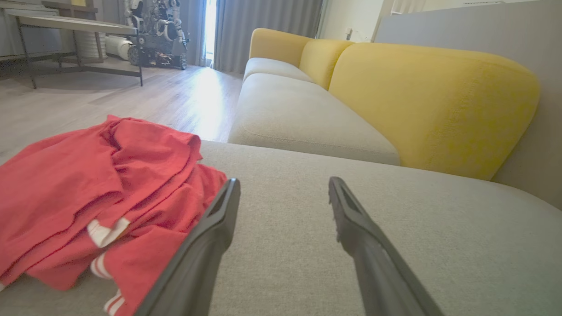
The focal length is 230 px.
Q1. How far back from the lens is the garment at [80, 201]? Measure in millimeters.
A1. around 181 millimeters

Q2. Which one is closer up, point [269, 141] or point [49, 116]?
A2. point [269, 141]

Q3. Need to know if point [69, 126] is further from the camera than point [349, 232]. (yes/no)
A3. yes

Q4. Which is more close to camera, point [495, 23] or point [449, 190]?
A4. point [449, 190]

